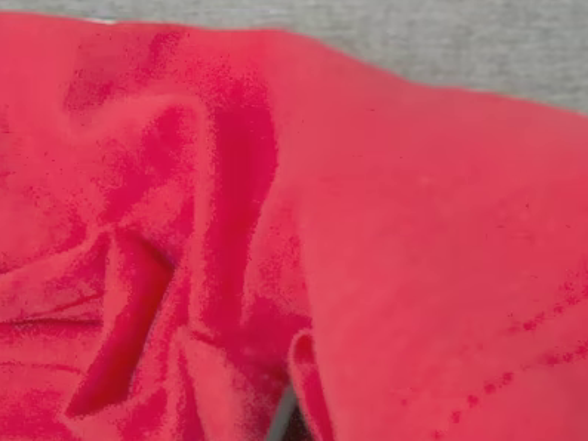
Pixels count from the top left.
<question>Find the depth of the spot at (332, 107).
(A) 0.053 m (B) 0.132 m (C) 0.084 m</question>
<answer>B</answer>
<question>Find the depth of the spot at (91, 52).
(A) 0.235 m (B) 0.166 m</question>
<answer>B</answer>
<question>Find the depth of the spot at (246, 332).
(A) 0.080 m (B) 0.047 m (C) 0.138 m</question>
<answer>C</answer>
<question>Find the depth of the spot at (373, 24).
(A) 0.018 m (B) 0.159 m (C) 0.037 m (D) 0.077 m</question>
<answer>B</answer>
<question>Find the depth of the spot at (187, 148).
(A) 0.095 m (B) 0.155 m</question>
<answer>B</answer>
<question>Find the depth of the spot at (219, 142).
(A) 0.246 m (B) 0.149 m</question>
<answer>B</answer>
